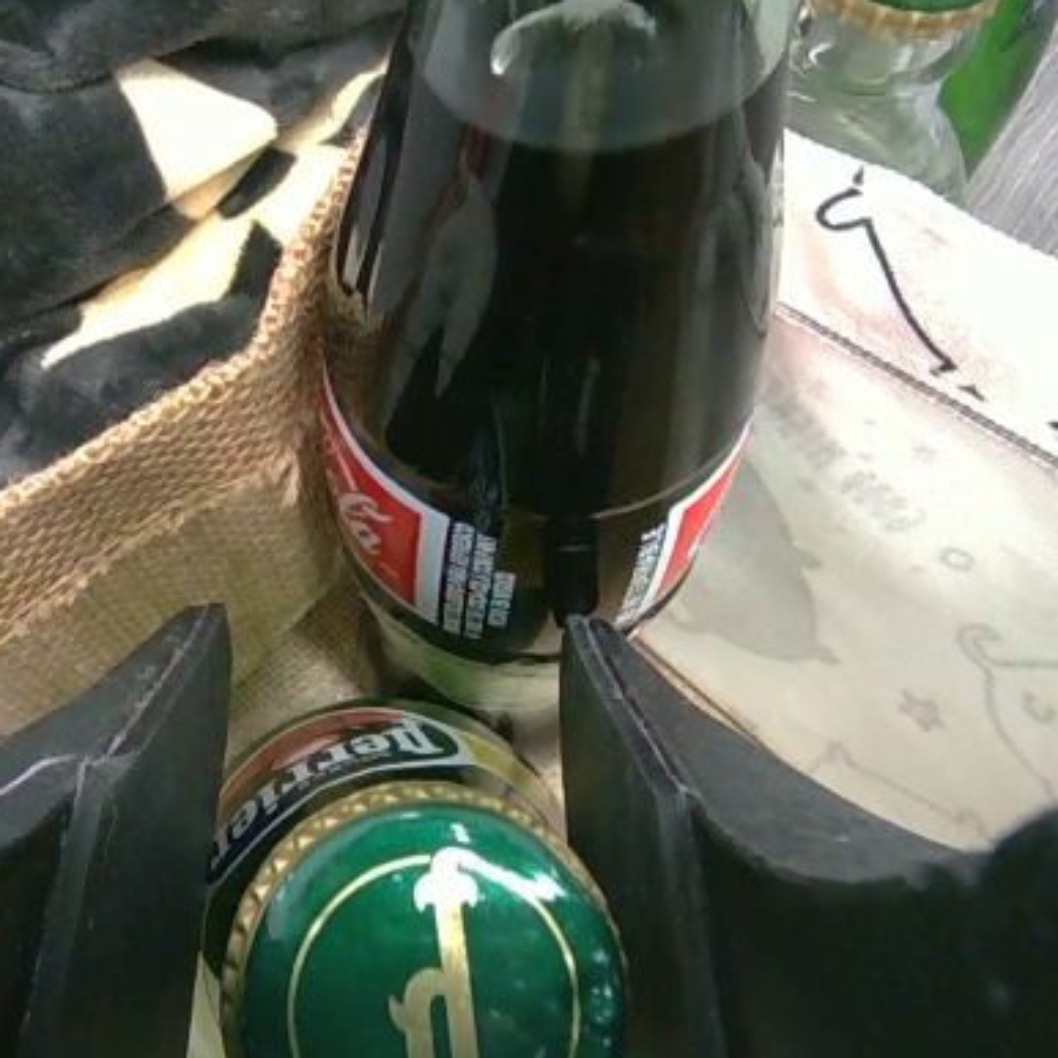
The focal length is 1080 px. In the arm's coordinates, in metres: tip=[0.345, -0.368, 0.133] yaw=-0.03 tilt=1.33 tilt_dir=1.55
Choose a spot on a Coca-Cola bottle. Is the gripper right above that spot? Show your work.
Coca-Cola bottle: at (557, 245)
Where the gripper would land: (387, 639)
Gap right in the picture: about 0.018 m
Gap up in the picture: about 0.012 m
Picture right, in the arm's axes = (cos(yaw), sin(yaw)) = (cos(-0.03), sin(-0.03)) = (1.000, -0.030)
Picture up, in the arm's axes = (-sin(yaw), cos(yaw)) = (0.030, 1.000)
Move = gap right * picture right + gap up * picture up = 0.018 * (1.000, -0.030) + 0.012 * (0.030, 1.000) = (0.018, 0.011) m
Goal = tip + move = (0.345, -0.368) + (0.018, 0.011) = (0.363, -0.357) m
Length of the move = sqrt(0.018^2 + 0.011^2) = 0.021 m
Lined up (within 0.02 m)? 0.021 >= 0.02, so no
